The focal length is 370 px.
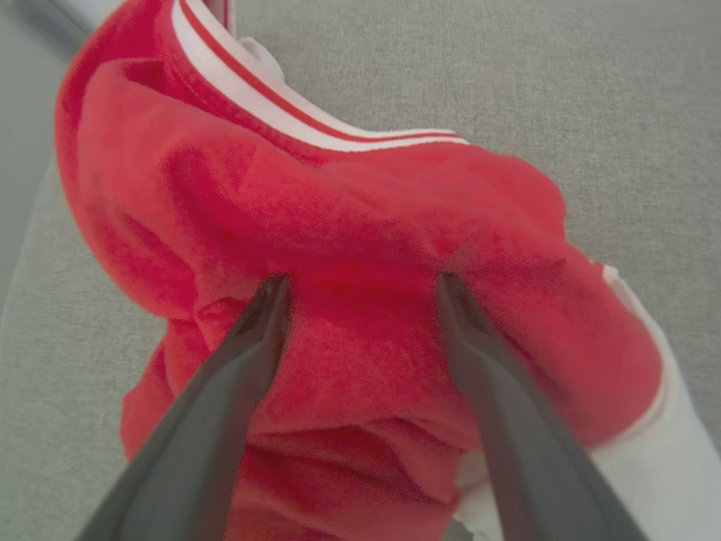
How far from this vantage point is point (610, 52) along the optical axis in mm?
179

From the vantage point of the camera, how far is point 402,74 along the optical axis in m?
0.19

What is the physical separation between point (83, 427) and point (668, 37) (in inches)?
13.87

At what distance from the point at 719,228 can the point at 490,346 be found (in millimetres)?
147

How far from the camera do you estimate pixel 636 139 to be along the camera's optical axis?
16.1 cm

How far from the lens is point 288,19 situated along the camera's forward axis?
21.4 cm

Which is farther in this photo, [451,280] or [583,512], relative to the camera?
[451,280]

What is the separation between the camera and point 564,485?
0.05 metres

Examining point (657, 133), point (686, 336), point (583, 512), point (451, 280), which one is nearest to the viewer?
point (583, 512)

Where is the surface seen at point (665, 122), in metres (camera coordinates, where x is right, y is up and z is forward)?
(0.146, 0.071, 0.162)

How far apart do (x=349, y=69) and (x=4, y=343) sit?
232 mm

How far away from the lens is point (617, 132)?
0.16 m

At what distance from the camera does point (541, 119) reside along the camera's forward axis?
0.555 ft

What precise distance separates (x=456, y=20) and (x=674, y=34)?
11.9cm

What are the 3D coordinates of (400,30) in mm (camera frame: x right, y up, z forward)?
(22, 135, 198)

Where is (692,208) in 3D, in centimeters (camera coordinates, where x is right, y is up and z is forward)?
(14.5, 2.7, 14.8)

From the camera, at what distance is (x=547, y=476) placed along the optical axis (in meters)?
0.06

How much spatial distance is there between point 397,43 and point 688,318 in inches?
7.50

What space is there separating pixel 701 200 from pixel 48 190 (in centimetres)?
32.9

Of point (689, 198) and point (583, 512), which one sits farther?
point (689, 198)

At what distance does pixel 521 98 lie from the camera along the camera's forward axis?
0.17 metres

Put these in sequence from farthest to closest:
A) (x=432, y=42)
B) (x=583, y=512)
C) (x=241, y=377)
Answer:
(x=432, y=42), (x=241, y=377), (x=583, y=512)
